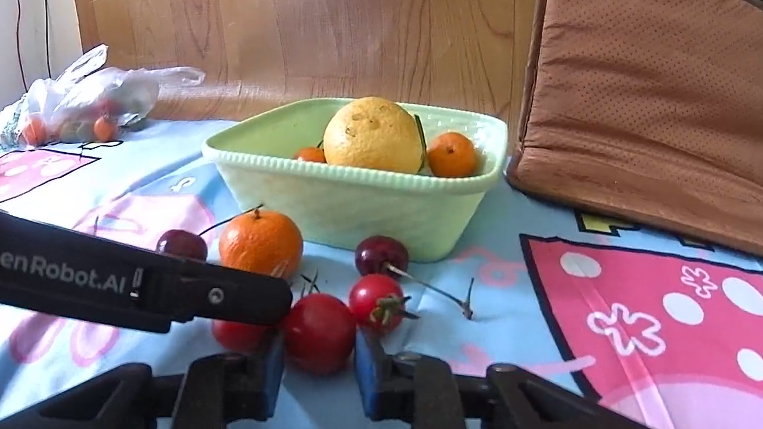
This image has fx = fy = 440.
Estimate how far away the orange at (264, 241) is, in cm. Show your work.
True span ≈ 4.1 cm
Edge pixels: (221, 232), (301, 249)
Apparent span = √((301 − 221)² + (249 − 232)²) = 82 px
Distance = focal length × true span / apparent span = 440 × 4.1 / 82 = 22.0 cm
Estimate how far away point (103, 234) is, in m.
0.274
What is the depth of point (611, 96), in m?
0.343
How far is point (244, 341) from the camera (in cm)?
15.8
